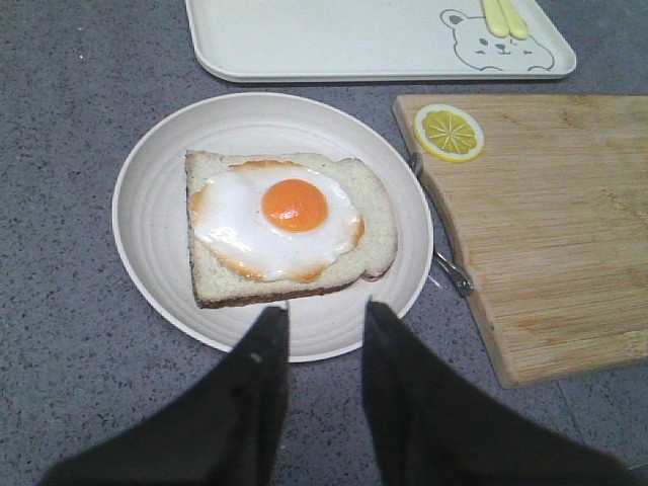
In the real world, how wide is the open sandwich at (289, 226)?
about 0.133 meters
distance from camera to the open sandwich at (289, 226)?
about 0.303 meters
